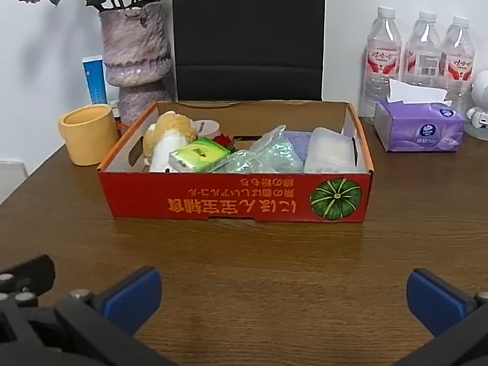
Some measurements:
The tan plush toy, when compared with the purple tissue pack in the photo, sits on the left.
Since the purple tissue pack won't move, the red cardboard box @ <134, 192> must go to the right in the image to meet it.
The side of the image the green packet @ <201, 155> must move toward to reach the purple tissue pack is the right.
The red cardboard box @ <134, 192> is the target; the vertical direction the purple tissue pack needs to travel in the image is down.
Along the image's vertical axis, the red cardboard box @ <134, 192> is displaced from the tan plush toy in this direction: down.
